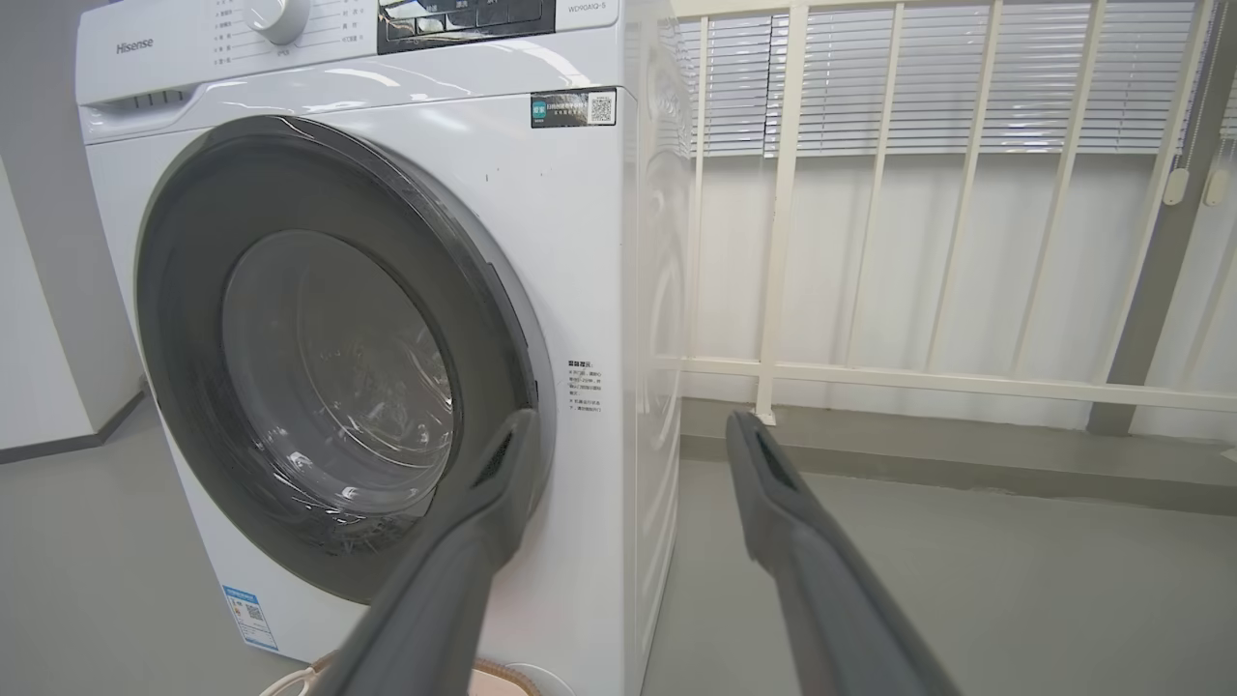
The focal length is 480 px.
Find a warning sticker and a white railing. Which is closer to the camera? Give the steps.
Warning sticker: pixel (582, 373), depth ≈ 40.9 cm
White railing: pixel (1011, 385), depth ≈ 117.5 cm
Depths: 40.9 < 117.5
Closer to the camera: warning sticker
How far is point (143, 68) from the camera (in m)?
0.432
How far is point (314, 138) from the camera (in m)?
0.367
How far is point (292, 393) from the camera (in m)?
0.577
